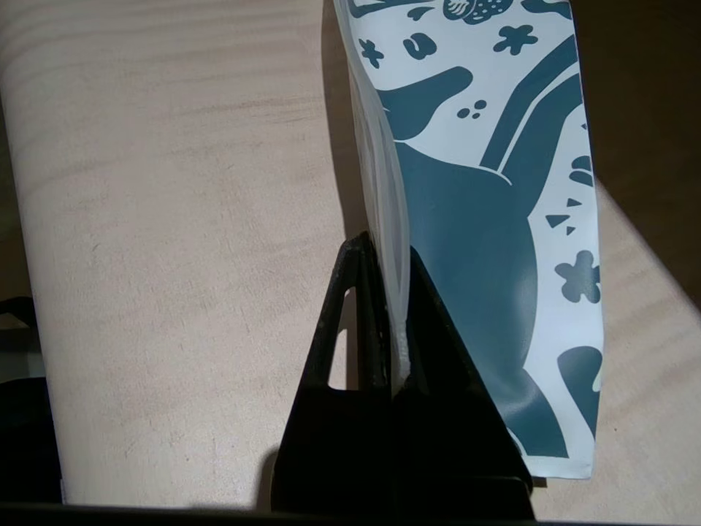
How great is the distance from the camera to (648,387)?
0.508 ft

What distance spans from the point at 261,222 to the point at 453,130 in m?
0.075

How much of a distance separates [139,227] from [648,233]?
0.191 metres

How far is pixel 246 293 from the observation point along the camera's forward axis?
15.7cm

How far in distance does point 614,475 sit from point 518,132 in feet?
0.365

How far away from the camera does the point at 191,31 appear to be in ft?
0.692

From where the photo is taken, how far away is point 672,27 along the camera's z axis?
0.792 feet

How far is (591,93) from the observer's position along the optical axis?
216mm

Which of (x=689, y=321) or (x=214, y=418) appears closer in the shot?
(x=214, y=418)

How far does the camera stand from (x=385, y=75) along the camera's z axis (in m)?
0.172

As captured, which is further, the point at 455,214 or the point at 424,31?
the point at 424,31

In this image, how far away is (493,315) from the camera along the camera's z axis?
0.133m

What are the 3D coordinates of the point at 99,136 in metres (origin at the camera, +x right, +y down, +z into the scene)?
(-0.099, -0.050, 0.181)

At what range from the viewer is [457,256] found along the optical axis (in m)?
0.140

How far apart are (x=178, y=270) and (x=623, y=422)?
15.2 cm

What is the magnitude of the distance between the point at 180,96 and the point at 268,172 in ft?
0.177

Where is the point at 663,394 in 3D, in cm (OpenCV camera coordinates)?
(10.1, 4.3, 15.4)

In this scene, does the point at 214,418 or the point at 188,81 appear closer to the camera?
the point at 214,418

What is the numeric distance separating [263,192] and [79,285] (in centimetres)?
7.1

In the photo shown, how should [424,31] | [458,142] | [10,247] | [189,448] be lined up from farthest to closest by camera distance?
[10,247] > [424,31] > [458,142] > [189,448]

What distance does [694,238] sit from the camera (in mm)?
184

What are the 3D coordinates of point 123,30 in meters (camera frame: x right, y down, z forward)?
(-0.103, -0.105, 0.207)

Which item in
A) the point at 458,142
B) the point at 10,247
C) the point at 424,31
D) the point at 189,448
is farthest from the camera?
the point at 10,247
